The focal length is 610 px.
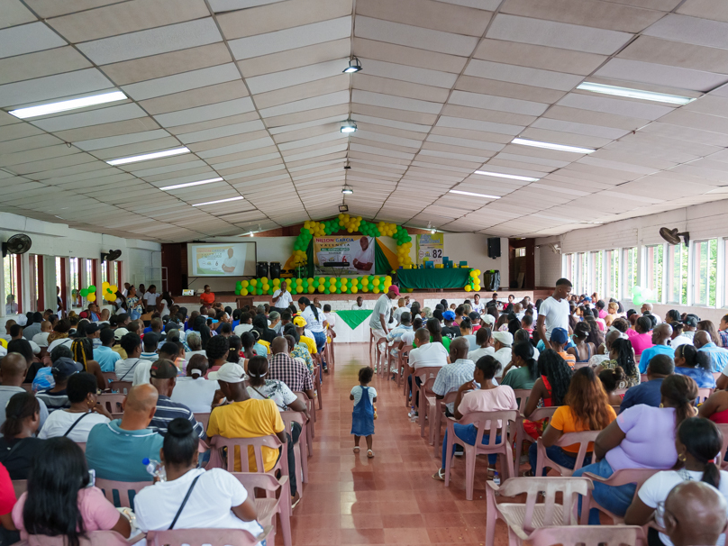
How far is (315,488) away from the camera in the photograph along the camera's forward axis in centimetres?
489

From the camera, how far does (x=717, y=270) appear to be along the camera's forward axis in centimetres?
1244

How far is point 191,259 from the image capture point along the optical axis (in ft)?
67.2

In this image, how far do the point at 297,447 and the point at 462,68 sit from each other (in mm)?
3839

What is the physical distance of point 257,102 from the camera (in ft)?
23.0

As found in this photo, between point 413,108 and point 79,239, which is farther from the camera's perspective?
point 79,239

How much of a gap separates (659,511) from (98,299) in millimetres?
16027

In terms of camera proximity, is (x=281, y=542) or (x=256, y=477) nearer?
(x=256, y=477)

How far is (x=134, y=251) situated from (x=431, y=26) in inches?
667

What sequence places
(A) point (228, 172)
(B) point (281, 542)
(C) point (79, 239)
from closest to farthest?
(B) point (281, 542) → (A) point (228, 172) → (C) point (79, 239)

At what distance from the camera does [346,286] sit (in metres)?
18.1

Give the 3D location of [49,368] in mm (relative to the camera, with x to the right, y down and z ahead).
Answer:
(-2812, 849, 5361)

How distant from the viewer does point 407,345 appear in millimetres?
8514

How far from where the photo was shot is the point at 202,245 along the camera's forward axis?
2084cm

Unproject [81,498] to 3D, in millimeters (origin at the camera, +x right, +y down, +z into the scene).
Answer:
(-1075, 859, 2269)

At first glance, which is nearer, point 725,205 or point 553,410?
point 553,410

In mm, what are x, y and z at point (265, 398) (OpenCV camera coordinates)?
(-660, 840, 4048)

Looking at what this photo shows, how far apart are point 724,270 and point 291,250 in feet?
45.2

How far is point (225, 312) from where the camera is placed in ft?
35.7

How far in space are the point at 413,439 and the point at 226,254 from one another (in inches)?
622

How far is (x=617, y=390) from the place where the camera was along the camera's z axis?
4.60 meters

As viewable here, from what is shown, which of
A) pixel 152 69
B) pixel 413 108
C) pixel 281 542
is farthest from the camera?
pixel 413 108

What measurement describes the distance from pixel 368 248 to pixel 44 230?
11167 mm
